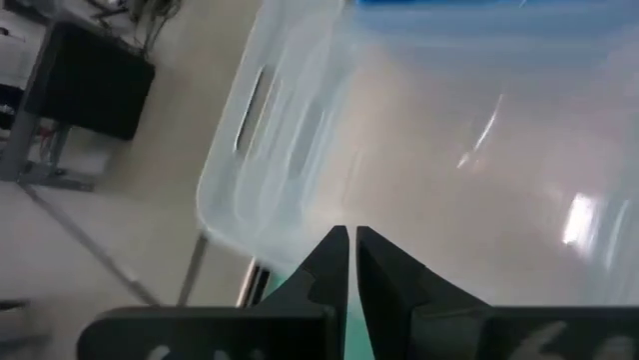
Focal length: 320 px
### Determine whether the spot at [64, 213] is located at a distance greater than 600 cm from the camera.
no

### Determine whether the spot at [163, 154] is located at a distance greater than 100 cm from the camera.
yes

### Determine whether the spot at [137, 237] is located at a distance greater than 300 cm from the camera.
no

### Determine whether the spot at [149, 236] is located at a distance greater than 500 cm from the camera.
no

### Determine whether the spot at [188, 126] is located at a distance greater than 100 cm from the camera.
yes

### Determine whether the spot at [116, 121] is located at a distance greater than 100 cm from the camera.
yes

